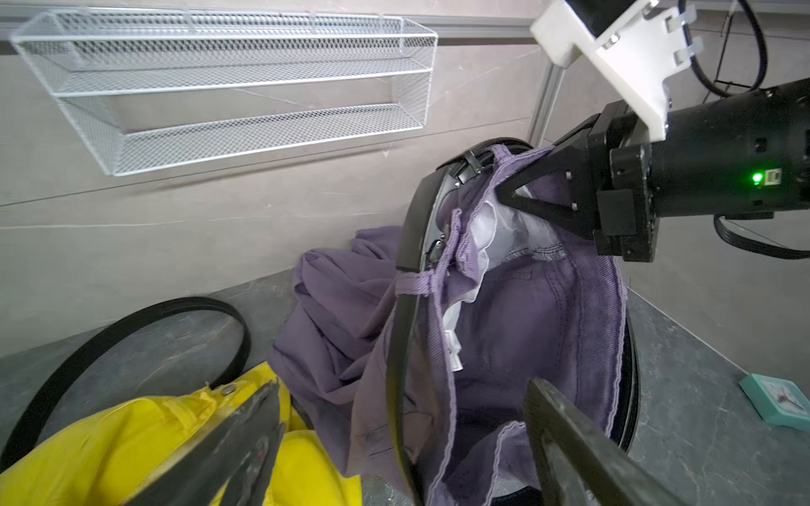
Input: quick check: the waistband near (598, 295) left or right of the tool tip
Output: right
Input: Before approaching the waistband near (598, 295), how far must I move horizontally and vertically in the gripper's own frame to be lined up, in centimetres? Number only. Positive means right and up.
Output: [14.4, -4.1]
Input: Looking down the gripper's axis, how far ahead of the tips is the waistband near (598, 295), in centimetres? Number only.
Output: 10.9
